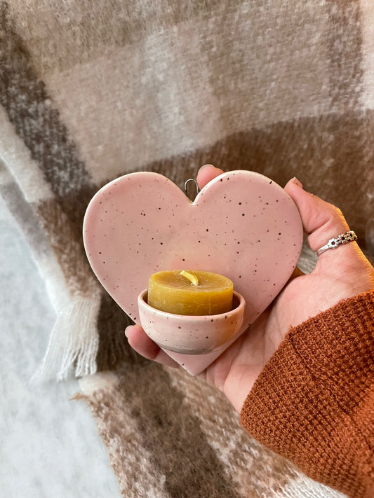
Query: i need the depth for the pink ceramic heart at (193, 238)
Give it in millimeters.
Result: 336
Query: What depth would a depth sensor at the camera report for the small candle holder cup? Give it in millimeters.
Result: 304
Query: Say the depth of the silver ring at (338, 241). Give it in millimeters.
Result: 332
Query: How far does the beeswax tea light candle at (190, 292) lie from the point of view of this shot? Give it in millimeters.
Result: 305
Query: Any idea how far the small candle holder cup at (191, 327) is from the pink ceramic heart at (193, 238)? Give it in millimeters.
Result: 51
